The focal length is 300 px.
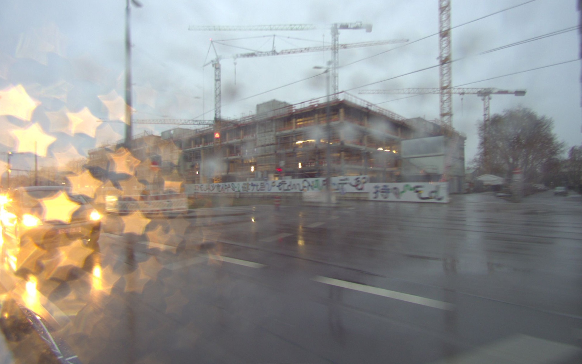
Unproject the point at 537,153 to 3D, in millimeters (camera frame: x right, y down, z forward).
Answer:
(23117, -2474, 27892)

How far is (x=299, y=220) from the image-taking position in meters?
13.2

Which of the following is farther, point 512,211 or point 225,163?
point 225,163

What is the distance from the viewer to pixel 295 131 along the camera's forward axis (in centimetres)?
5900

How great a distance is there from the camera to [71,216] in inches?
323

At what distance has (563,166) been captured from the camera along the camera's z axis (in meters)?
26.7

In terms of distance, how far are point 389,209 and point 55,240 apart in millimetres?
31773

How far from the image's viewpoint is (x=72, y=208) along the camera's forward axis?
27.2 feet

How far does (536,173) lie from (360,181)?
1691 centimetres

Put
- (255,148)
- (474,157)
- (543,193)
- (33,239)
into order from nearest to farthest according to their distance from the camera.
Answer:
(33,239) → (543,193) → (474,157) → (255,148)

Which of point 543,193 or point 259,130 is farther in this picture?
point 259,130

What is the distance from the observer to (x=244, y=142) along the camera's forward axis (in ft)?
228

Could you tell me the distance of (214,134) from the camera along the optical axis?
7096 cm

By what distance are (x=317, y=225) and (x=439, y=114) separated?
56409 millimetres

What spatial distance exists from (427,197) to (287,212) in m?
20.3

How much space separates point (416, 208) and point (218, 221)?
25.2 meters

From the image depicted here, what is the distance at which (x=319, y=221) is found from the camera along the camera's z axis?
1264 centimetres

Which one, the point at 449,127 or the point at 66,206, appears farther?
the point at 449,127

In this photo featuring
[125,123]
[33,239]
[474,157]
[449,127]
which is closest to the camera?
[33,239]

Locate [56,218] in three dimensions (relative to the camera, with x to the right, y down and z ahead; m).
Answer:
(-6.07, 0.97, 8.00)

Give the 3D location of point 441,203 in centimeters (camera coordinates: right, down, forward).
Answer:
(1564, 225, 3053)

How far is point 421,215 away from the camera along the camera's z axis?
3184 centimetres

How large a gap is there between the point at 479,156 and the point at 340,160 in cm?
2358
